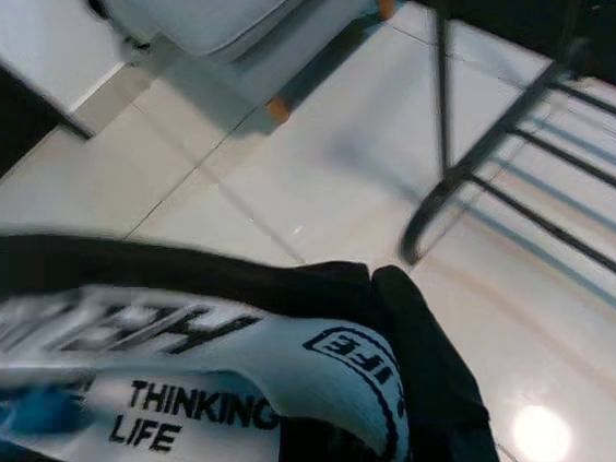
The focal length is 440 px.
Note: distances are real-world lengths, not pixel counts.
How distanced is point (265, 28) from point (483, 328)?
566 millimetres

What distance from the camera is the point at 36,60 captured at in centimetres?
97.0

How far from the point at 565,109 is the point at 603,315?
1.163 ft

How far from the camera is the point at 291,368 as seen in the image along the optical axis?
0.077 metres

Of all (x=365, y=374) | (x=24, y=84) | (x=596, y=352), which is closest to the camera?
(x=365, y=374)

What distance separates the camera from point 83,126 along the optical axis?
1100 mm

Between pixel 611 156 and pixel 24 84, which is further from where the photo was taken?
pixel 24 84

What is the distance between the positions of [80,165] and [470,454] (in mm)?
1203

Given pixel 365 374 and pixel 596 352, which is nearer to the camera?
pixel 365 374

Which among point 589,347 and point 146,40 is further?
point 146,40

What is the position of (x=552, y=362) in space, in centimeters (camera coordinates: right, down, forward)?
(34.8, 18.7, 62.0)

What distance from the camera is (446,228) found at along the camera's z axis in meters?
0.740

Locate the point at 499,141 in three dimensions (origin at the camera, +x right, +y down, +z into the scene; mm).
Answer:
(288, -134, 656)

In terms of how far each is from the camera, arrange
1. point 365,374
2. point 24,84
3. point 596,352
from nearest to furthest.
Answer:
point 365,374 < point 596,352 < point 24,84

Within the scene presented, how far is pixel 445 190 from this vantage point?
625mm

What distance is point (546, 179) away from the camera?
2.337 feet

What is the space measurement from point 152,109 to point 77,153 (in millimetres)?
224

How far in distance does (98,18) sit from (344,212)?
70.2 cm

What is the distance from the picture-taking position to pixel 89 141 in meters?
1.127

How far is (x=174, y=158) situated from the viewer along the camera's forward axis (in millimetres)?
1015

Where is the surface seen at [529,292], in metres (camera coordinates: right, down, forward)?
(0.335, 0.093, 0.660)

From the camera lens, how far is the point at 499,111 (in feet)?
2.572

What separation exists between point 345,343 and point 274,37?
2.390 feet
